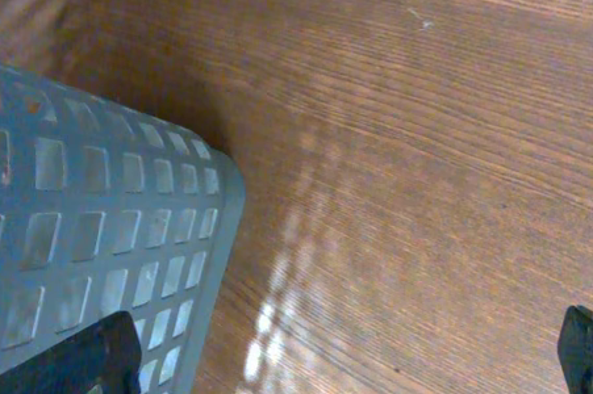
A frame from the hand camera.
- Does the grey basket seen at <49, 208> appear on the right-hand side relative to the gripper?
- no
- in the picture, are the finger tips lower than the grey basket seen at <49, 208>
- yes
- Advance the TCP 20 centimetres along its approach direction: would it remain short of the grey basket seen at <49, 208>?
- no
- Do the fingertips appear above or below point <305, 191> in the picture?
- below
